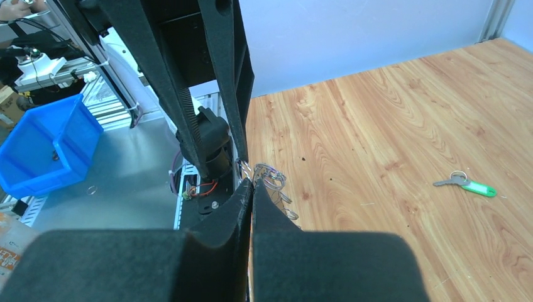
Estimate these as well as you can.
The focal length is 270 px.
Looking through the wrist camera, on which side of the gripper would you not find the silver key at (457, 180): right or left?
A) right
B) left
B

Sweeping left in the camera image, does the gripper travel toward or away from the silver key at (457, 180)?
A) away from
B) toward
A

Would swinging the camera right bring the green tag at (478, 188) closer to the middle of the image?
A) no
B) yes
B

